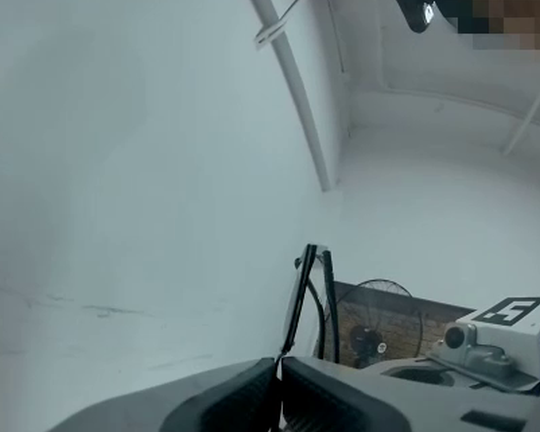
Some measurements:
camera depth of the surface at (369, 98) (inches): 73.7
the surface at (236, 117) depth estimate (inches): 25.8
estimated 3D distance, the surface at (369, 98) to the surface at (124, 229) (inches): 91.7
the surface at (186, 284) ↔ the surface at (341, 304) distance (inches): 57.1
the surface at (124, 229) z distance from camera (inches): 14.4
